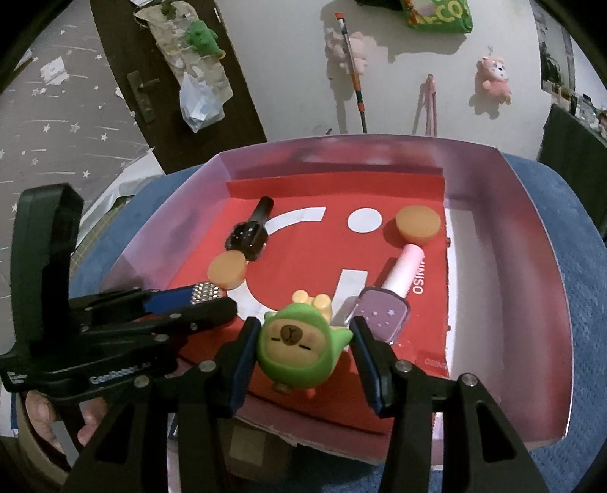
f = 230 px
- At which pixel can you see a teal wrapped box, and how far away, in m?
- No teal wrapped box in view, so I can't say.
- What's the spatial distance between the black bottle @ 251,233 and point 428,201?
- 0.172 meters
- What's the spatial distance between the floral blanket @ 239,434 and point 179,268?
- I don't see any floral blanket in this image.
